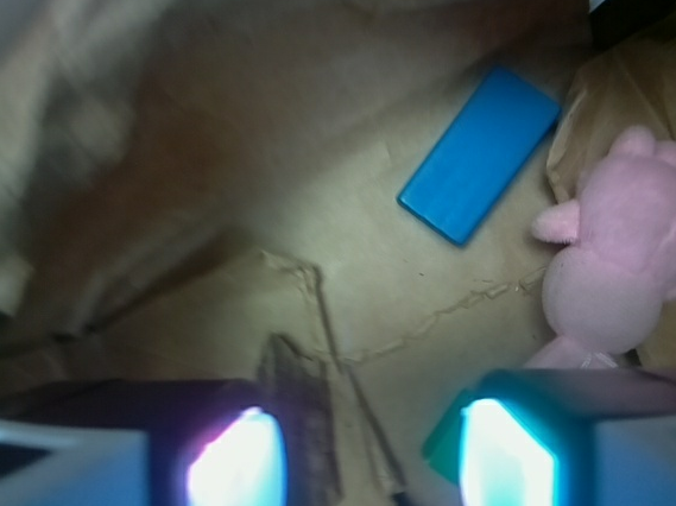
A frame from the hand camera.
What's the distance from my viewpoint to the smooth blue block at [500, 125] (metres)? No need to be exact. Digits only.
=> 0.13
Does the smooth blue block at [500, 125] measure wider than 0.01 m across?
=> Yes
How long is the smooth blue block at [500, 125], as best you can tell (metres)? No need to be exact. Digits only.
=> 0.06
